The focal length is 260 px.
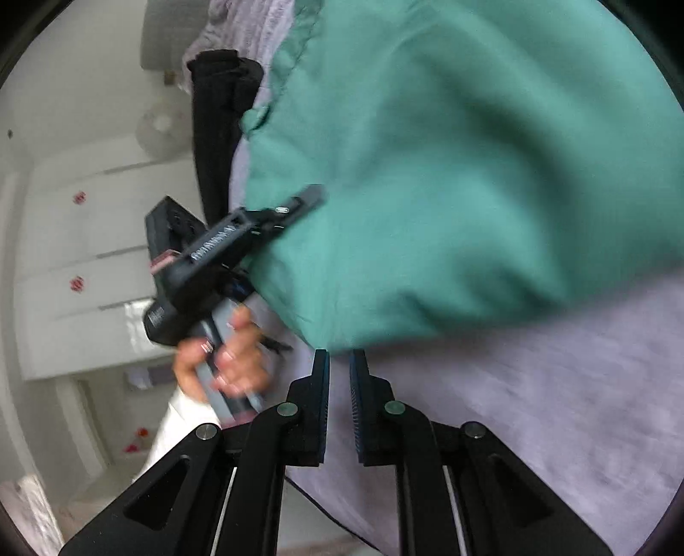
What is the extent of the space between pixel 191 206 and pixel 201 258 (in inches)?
79.77

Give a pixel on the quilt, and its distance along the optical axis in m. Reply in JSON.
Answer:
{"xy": [535, 406], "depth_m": 0.079}

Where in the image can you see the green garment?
(449,171)

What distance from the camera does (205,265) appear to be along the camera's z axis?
0.496 feet

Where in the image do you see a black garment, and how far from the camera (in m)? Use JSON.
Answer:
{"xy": [214, 141], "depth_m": 0.370}

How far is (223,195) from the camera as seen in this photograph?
17.02 inches

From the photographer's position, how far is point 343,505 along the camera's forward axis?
0.822 ft

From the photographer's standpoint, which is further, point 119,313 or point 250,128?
point 119,313

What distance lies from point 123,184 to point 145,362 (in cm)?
138.4

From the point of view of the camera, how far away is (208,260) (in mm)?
154

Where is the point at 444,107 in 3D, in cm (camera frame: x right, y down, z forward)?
(3.8, -6.5, 7.1)

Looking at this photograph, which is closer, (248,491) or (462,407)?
(248,491)

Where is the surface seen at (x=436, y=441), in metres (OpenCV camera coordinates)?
(0.031, 0.047, 0.067)

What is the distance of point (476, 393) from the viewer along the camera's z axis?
10.8cm

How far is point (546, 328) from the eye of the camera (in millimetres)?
77

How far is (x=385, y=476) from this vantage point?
179 millimetres

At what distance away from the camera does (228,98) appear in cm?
31.6

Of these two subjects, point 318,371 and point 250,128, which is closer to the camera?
point 318,371

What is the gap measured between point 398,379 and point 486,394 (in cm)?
6.3

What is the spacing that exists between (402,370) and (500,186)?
0.389 ft
